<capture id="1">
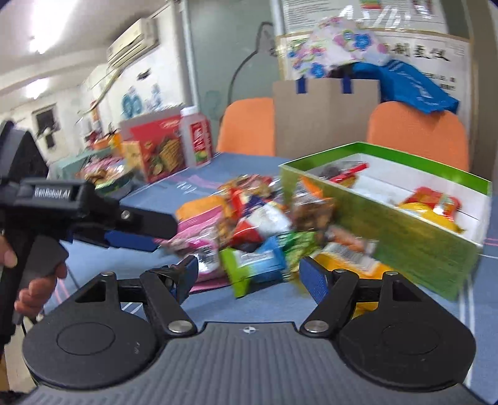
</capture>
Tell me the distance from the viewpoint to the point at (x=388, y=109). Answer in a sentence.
From the viewpoint of this photo, the point at (x=388, y=109) is 57.4 centimetres away.

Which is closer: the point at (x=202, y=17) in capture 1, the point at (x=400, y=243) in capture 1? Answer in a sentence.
Looking at the point at (x=202, y=17) in capture 1 and the point at (x=400, y=243) in capture 1, the camera sits closer to the point at (x=400, y=243) in capture 1.

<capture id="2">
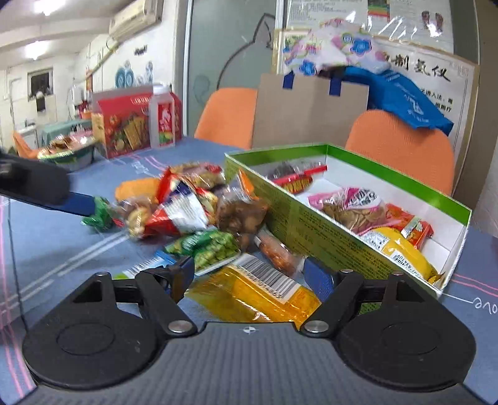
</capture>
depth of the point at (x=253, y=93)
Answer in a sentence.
The point at (x=253, y=93) sits 90.1 centimetres from the camera.

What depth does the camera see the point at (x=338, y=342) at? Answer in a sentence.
Seen from the camera, the point at (x=338, y=342) lies at a depth of 4.7 centimetres.

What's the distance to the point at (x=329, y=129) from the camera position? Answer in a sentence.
In camera coordinates, the point at (x=329, y=129) has a depth of 72.8 centimetres.

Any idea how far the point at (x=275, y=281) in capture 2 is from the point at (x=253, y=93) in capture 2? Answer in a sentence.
The 3D distance between the point at (x=275, y=281) in capture 2 and the point at (x=253, y=93) in capture 2 comes to 90.6 centimetres.

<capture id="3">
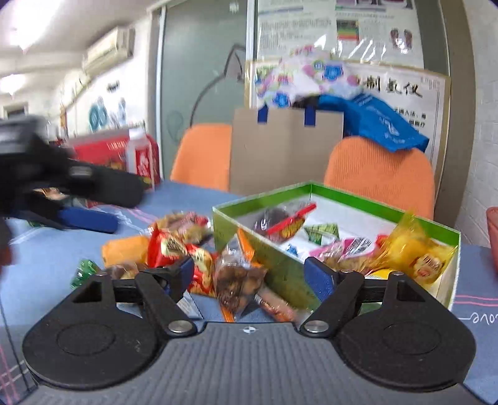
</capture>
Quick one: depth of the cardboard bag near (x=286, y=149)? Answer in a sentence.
The camera is separated from the cardboard bag near (x=286, y=149) by 78.9 centimetres.

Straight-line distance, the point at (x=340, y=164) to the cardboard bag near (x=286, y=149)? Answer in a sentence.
The segment joining the point at (x=340, y=164) and the cardboard bag near (x=286, y=149) has a length of 22.0 centimetres.

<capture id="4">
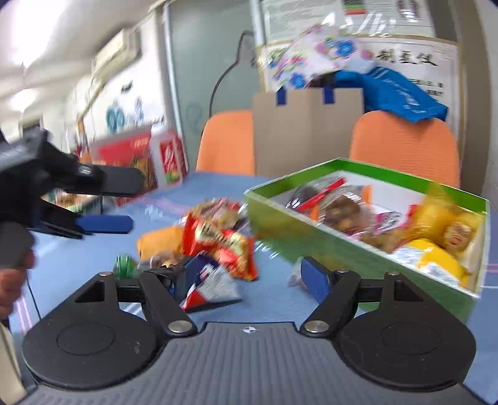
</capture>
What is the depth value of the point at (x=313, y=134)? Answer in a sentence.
The point at (x=313, y=134) is at a depth of 75.7 centimetres.

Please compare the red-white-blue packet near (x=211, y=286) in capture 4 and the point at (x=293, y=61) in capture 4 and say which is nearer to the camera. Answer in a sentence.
Comparing the red-white-blue packet near (x=211, y=286) in capture 4 and the point at (x=293, y=61) in capture 4, the smaller distance from the camera belongs to the red-white-blue packet near (x=211, y=286) in capture 4.

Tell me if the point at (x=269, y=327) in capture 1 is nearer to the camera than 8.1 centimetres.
Yes.

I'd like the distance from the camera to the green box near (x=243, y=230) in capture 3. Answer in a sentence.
The camera sees the green box near (x=243, y=230) in capture 3 at a depth of 23.6 centimetres.

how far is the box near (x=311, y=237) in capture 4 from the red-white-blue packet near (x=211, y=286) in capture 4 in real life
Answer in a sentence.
The estimated distance from the box near (x=311, y=237) in capture 4 to the red-white-blue packet near (x=211, y=286) in capture 4 is 10.3 centimetres.

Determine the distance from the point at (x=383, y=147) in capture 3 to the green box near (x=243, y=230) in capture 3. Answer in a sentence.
From the point at (x=383, y=147) in capture 3 to the green box near (x=243, y=230) in capture 3 it is 55.2 centimetres.

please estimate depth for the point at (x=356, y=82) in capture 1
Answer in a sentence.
From the look of it, the point at (x=356, y=82) in capture 1 is 67.3 centimetres from the camera.

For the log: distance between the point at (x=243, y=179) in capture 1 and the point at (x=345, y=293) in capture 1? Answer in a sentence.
In the real scene, the point at (x=243, y=179) in capture 1 and the point at (x=345, y=293) in capture 1 are separated by 34.0 centimetres, point to point.

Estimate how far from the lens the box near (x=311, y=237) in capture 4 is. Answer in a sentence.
The box near (x=311, y=237) in capture 4 has a depth from the camera of 20.7 centimetres.

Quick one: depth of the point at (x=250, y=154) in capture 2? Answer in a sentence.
The distance from the camera to the point at (x=250, y=154) in capture 2 is 30.9 centimetres.

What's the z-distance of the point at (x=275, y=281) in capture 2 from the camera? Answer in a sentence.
In camera coordinates, the point at (x=275, y=281) in capture 2 has a depth of 15.3 centimetres.

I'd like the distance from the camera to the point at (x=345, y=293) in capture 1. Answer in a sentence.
The camera is separated from the point at (x=345, y=293) in capture 1 by 7.3 centimetres.

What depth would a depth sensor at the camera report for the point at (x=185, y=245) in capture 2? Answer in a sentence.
The z-distance from the camera to the point at (x=185, y=245) in capture 2 is 19.8 centimetres.

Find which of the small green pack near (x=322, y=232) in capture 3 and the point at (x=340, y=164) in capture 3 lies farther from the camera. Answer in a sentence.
Given the small green pack near (x=322, y=232) in capture 3 and the point at (x=340, y=164) in capture 3, the farther one from the lens is the point at (x=340, y=164) in capture 3.

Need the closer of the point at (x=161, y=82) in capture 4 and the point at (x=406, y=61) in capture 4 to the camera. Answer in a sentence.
Between the point at (x=161, y=82) in capture 4 and the point at (x=406, y=61) in capture 4, the one more in the foreground is the point at (x=406, y=61) in capture 4.

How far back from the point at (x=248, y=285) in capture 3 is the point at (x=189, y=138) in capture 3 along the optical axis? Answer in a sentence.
The point at (x=189, y=138) in capture 3 is farther from the camera than the point at (x=248, y=285) in capture 3 by 82.9 centimetres.

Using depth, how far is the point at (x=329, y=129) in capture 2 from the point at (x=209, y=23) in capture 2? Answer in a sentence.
The Euclidean distance from the point at (x=329, y=129) in capture 2 to the point at (x=209, y=23) in capture 2 measures 105.1 centimetres.

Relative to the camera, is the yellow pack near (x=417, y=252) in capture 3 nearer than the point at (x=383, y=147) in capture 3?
Yes.

